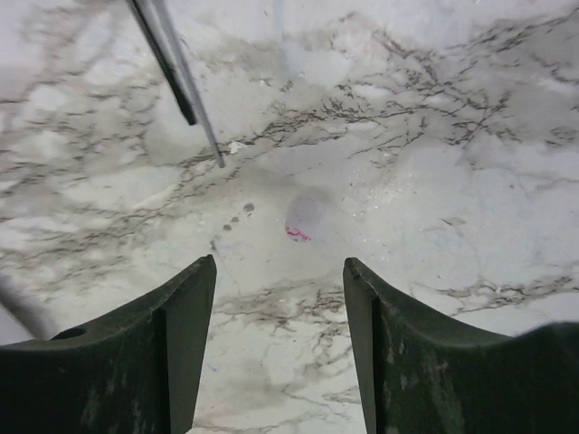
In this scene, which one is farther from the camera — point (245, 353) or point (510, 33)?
point (245, 353)

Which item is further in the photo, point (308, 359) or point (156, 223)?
point (308, 359)

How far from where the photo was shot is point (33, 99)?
195 millimetres

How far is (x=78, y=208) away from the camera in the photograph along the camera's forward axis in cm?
22.0

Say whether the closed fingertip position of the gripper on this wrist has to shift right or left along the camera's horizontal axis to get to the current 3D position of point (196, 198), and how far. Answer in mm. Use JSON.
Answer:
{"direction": "left", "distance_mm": 52}

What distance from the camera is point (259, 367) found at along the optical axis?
26.4 cm

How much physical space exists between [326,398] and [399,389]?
0.23 meters

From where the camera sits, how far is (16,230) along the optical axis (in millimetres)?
227

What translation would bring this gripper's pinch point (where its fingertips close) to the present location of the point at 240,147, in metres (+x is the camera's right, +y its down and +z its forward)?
(-0.024, -0.060, 0.052)

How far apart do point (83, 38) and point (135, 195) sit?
87 millimetres

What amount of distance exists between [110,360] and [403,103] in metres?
0.18

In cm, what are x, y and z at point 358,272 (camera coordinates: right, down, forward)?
(2.3, 1.8, 12.3)

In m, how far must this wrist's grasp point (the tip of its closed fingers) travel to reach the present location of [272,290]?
0.09

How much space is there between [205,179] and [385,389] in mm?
160

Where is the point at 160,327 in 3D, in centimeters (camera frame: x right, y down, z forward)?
(-3.3, 2.7, 8.8)

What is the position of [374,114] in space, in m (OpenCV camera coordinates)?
(0.044, -0.057, 0.192)

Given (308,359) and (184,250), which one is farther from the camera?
(308,359)

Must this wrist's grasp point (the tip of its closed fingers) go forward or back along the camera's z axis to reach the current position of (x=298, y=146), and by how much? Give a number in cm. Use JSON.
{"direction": "forward", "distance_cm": 5.1}

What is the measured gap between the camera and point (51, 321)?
10.04 inches

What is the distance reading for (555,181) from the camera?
0.662 ft

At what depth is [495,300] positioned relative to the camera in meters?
0.23

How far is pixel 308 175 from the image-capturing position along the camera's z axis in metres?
0.21

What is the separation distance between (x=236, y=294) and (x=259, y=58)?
0.482 ft

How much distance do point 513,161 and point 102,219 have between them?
0.812 feet

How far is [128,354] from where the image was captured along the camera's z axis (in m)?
0.07

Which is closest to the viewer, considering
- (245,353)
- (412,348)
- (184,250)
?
(412,348)

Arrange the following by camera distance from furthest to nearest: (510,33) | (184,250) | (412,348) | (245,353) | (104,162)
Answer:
(245,353), (184,250), (104,162), (510,33), (412,348)
